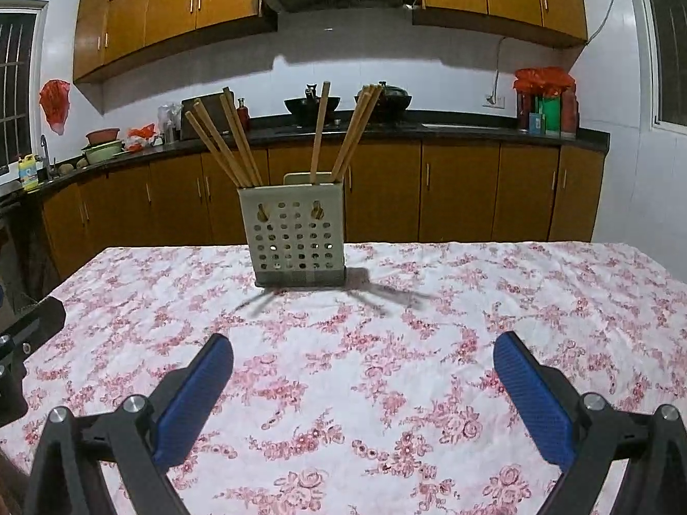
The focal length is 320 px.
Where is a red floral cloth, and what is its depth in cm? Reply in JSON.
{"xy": [364, 444], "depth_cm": 21.0}
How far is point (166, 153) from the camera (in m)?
1.44
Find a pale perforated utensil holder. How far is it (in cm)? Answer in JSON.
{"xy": [293, 223], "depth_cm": 38.9}
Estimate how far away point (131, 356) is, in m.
0.28
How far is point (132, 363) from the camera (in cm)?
26.6
